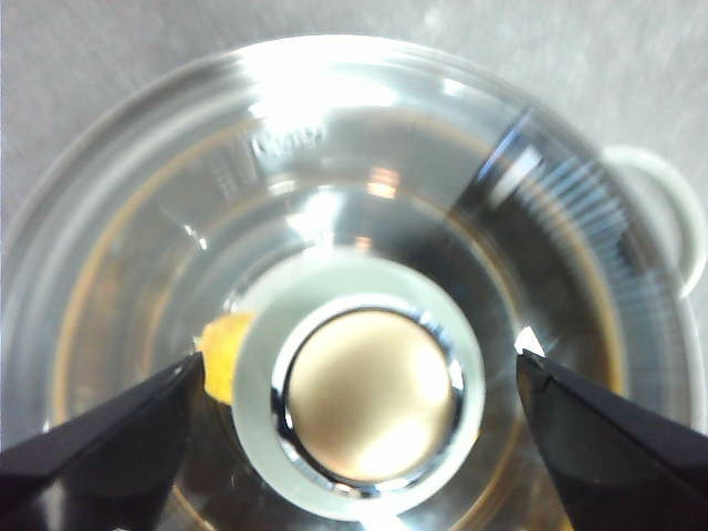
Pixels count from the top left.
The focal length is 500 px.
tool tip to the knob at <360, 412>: 1.4cm.
